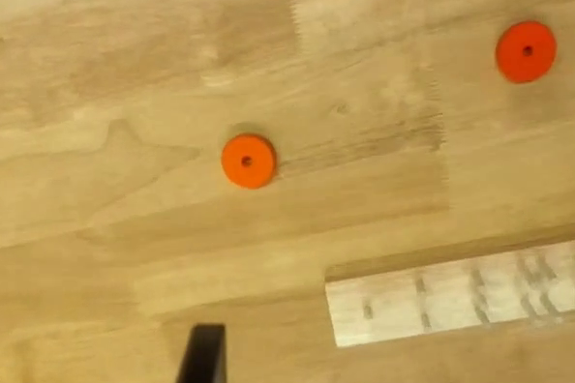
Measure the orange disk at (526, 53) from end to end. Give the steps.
Actual span ≈ 3.8 cm
Edges: (526, 21), (526, 81)
Span in the image = 81 - 21 = 60 px
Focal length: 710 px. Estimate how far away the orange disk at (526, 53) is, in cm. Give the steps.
Distance from the camera = focal length * actual span / span in the image = 710 * 3.8 / 60 = 45.0 cm
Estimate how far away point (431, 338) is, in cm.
54.4
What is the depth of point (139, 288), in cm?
53.8
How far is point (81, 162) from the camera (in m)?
0.51
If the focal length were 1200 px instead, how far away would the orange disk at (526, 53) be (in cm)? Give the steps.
Distance from the camera = focal length * actual span / span in the image = 1200 * 3.8 / 60 = 76.0 cm
